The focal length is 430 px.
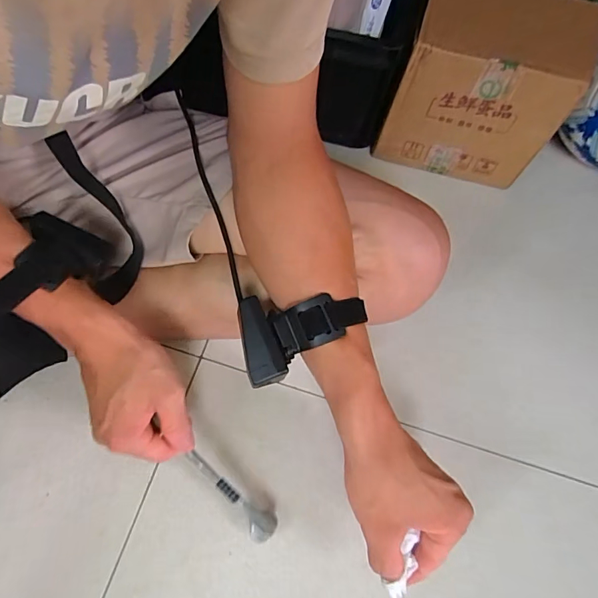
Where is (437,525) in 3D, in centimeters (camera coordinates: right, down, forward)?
(9.2, 15.6, 31.5)

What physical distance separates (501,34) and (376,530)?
505 millimetres

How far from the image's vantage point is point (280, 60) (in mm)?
275

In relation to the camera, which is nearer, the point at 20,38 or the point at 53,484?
the point at 20,38

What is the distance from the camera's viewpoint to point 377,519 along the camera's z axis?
0.31 metres

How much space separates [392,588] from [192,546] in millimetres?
161

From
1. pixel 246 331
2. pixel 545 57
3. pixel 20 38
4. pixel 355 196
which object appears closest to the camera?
pixel 20 38

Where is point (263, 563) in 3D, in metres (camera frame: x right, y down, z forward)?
(-0.033, 0.221, 0.363)

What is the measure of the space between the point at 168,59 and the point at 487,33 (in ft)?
1.24

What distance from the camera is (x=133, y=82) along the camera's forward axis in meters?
0.26

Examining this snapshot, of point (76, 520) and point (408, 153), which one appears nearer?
point (76, 520)

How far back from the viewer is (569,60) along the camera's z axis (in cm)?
48.0

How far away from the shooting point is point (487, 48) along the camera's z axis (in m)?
0.48

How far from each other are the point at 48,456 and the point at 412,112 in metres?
0.56

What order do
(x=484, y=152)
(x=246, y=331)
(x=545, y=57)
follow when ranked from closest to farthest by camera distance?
(x=246, y=331) → (x=545, y=57) → (x=484, y=152)

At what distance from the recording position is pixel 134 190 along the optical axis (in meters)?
0.40

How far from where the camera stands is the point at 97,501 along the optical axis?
1.190ft

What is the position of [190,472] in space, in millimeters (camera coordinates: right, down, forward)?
(-102, 159, 386)

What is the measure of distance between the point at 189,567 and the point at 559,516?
0.33 m

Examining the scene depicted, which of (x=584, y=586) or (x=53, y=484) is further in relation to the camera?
(x=584, y=586)

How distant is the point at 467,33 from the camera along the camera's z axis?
1.587 feet

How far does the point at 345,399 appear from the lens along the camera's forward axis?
32.2cm
